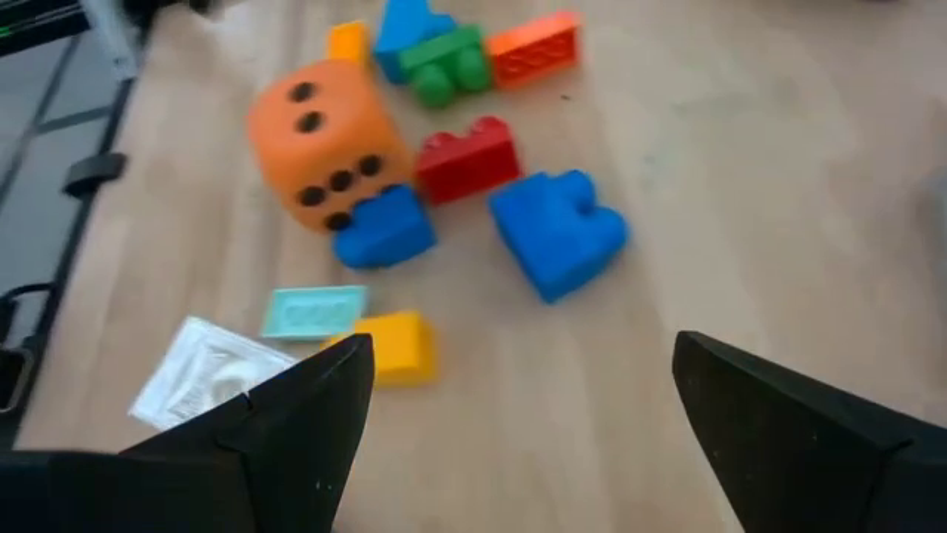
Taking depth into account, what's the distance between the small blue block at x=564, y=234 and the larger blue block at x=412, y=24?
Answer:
Approximately 8.6 in
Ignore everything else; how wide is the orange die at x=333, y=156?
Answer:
Approximately 3.1 in
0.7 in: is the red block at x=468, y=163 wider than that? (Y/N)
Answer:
Y
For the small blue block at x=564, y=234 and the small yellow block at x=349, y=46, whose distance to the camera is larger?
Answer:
The small yellow block
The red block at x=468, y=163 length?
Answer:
Approximately 2.4 in
